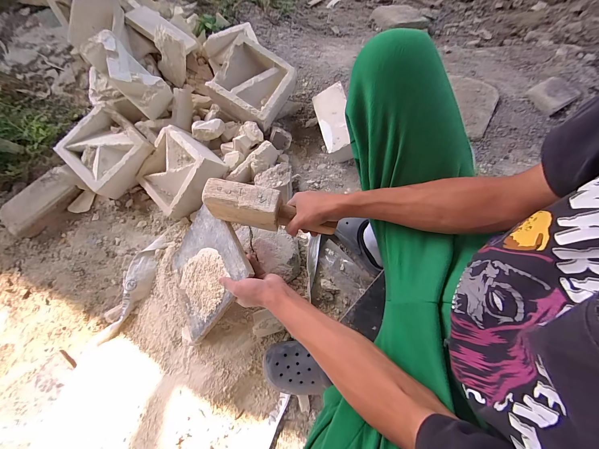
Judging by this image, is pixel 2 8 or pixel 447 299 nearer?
pixel 447 299

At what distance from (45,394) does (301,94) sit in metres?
1.125

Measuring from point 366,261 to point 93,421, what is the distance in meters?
0.761

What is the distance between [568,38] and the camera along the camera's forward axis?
0.929m

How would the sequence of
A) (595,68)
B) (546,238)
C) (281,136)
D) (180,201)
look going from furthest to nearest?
(595,68) > (281,136) > (180,201) > (546,238)

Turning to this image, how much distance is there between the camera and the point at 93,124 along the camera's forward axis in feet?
2.383

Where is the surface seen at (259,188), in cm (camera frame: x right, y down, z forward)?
(-7.3, -6.6, 45.7)

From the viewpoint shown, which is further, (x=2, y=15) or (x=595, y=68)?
(x=2, y=15)

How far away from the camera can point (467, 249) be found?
0.379 metres

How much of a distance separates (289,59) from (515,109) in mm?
761

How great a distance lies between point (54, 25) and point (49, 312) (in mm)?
1087

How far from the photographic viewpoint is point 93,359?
0.651 meters

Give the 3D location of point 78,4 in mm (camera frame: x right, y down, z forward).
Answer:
(-642, -640, 732)

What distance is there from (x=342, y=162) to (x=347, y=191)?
4.09 inches

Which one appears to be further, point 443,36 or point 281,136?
point 443,36

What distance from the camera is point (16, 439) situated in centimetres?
59.3

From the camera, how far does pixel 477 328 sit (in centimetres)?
29.5

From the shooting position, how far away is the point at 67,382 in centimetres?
63.6

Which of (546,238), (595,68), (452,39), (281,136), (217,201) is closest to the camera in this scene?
(546,238)

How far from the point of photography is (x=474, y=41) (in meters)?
1.130

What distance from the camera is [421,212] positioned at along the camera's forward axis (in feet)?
1.231

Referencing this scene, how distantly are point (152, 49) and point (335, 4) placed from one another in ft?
3.253

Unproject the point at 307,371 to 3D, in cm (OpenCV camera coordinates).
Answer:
(1.8, 33.0, 56.5)
